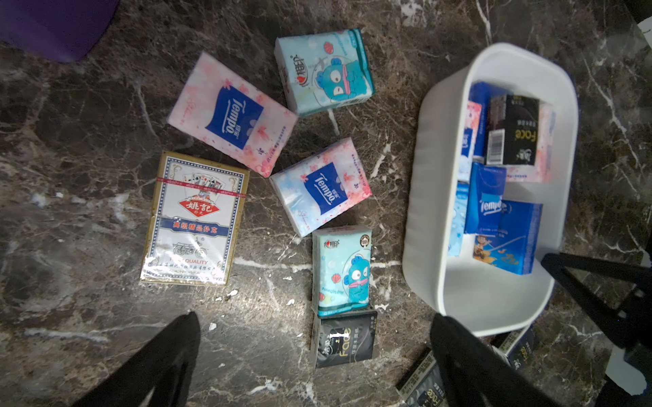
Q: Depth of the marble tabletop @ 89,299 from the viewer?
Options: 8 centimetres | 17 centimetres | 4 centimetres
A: 17 centimetres
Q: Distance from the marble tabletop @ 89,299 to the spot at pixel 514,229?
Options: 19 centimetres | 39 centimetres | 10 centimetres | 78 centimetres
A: 39 centimetres
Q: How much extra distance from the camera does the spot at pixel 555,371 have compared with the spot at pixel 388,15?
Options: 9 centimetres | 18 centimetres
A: 18 centimetres
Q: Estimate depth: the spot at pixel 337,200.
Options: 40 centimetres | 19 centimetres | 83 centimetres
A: 19 centimetres
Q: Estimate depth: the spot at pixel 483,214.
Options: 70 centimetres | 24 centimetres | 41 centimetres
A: 24 centimetres
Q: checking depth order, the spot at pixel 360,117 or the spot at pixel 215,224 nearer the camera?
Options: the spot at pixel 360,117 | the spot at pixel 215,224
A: the spot at pixel 215,224
